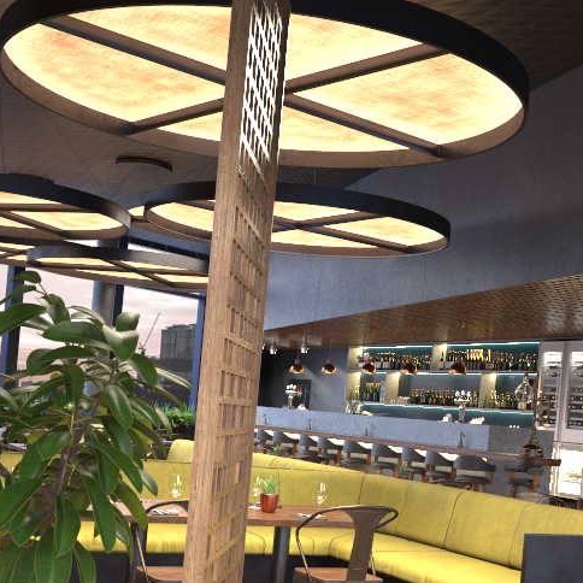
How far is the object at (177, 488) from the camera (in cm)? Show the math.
Opposite edges: (176, 472), (177, 501)
Real span ≈ 16.0 cm
Span in pixels = √((177 - 176)² + (501 - 472)²) = 29 px
Focal length ≈ 1070 px
Distance from the camera = focal length · real span / span in pixels = 1070 · 16.0 / 29 = 590.3 cm
